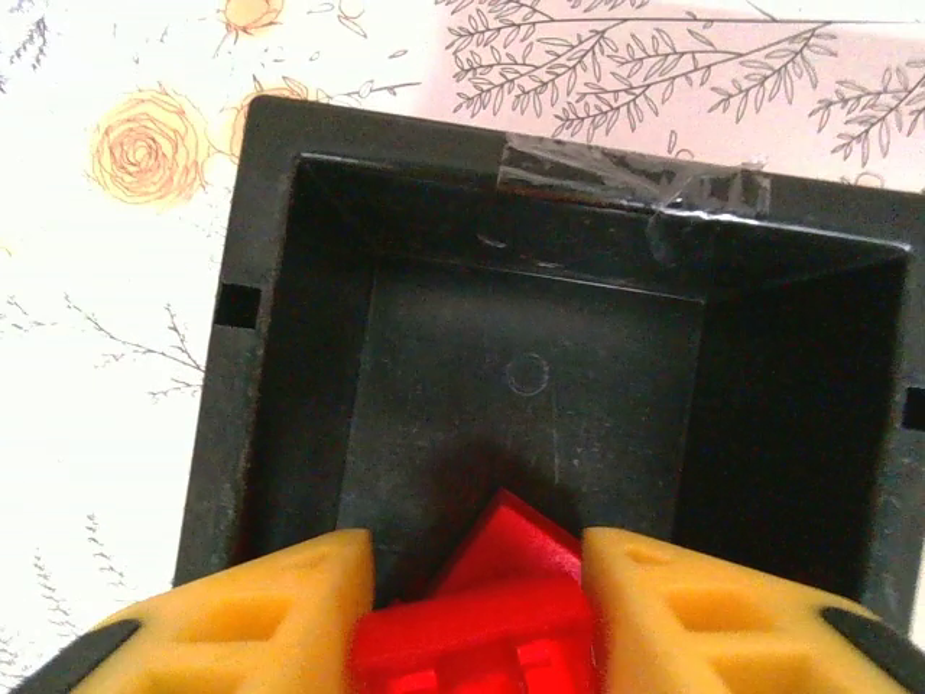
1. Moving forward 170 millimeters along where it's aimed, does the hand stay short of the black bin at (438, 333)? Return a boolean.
false
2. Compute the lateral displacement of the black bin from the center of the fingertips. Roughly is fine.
left by 11 millimeters
